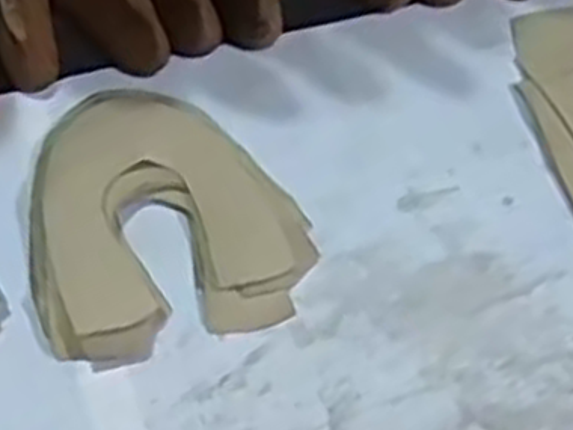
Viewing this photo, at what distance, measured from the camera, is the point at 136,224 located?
70.4cm

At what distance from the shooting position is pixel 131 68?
76.9 cm

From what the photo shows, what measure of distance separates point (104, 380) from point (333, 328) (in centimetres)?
14.6

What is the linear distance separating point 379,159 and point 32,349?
10.47 inches

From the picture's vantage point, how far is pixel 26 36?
2.371 ft

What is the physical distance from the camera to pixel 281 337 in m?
0.668

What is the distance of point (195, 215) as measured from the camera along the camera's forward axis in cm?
70.1

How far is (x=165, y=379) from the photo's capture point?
0.641 m

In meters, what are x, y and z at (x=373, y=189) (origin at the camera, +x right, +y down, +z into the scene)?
(0.056, -0.016, 0.732)

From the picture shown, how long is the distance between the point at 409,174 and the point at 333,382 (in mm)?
162

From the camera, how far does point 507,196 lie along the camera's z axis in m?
0.729

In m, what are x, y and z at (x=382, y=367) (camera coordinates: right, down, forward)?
(0.057, 0.093, 0.663)

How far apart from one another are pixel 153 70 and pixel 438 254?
23.6 cm

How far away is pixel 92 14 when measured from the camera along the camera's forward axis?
0.764m

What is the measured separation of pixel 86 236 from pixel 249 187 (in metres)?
0.111

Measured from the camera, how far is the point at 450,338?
677mm

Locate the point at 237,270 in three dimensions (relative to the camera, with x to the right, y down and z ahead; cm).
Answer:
(-3.1, 3.5, 67.8)
